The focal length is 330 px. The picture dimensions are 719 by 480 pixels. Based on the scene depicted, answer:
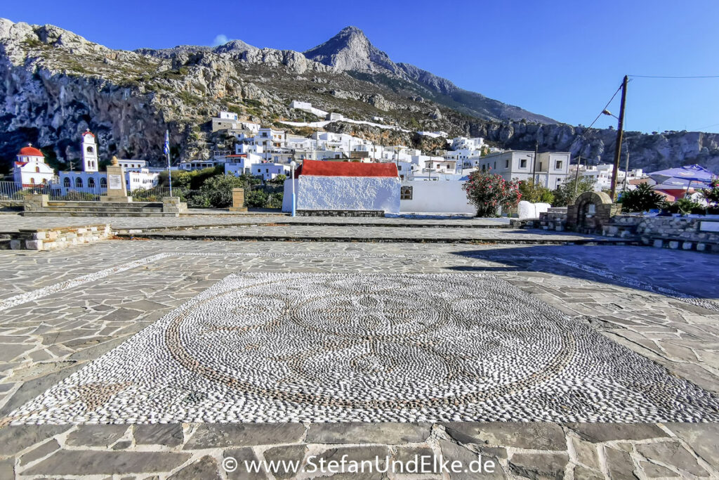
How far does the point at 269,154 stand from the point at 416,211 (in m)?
46.8

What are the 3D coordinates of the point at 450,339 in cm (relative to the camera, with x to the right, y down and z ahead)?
(78, 85, 279)

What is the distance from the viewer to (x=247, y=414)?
1.81 m

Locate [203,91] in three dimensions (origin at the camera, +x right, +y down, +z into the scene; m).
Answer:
(-37.11, -35.52, 77.69)

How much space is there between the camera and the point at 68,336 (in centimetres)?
279

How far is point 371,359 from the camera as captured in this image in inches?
95.2

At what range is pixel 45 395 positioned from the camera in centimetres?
196

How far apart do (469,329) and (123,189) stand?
2073cm

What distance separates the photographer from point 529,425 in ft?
5.72

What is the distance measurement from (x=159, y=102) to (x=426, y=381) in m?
80.9

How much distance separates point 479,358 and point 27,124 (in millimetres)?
107524

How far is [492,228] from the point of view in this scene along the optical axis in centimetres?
1427

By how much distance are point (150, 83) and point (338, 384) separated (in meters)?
85.7

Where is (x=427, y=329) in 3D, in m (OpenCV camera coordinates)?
(0.63, 0.82, 3.01)

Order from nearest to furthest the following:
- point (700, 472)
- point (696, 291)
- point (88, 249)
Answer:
1. point (700, 472)
2. point (696, 291)
3. point (88, 249)

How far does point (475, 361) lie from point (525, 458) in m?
0.90

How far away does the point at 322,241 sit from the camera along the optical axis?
9.52 metres

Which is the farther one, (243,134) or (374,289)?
(243,134)

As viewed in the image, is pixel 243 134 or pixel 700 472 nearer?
pixel 700 472

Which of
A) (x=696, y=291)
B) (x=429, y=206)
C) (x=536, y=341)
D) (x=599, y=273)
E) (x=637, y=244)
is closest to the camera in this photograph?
(x=536, y=341)

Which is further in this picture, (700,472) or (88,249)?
(88,249)

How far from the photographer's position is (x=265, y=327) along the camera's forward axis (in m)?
3.02

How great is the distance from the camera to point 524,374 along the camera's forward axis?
2242 mm
